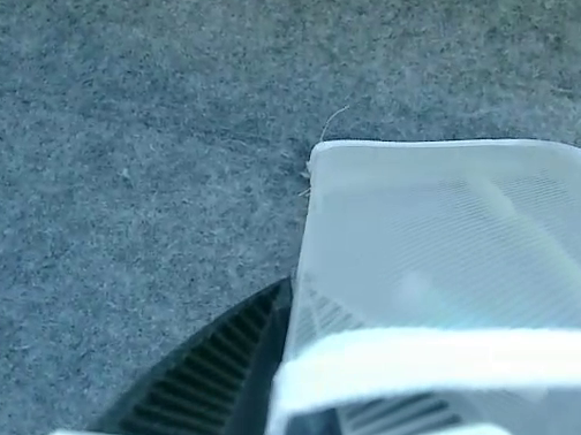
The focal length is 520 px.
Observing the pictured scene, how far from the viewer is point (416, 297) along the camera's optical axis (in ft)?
0.815

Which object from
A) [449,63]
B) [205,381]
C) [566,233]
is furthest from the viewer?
[449,63]

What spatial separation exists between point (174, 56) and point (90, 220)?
0.103 meters

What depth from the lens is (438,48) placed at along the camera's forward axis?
0.277 meters

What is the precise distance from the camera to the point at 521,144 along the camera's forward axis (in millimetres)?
264

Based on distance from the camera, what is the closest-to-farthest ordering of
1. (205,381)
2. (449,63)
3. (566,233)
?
(205,381) < (566,233) < (449,63)

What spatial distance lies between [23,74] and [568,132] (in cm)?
30.4

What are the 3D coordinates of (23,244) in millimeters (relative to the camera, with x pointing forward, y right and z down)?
(296, -148, 15)

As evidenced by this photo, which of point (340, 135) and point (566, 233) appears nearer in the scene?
point (566, 233)

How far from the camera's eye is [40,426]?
0.282 metres

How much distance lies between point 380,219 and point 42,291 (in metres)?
0.188

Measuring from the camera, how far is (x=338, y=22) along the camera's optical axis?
28.6 cm

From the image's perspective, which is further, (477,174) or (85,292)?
(85,292)

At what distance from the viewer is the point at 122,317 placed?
0.284 meters

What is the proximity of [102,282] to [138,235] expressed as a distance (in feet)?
0.106

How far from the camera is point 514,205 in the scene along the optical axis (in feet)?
0.825

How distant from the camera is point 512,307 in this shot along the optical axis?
0.240 metres

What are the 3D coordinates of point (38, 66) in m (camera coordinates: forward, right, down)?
(0.308, -0.146, -0.088)

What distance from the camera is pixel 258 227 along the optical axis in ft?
0.915

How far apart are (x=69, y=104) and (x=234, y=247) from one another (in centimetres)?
12.8

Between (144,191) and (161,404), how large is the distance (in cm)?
21.4

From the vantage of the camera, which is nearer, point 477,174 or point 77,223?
point 477,174

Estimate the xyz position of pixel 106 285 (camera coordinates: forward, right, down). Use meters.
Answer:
(0.287, -0.099, 0.037)
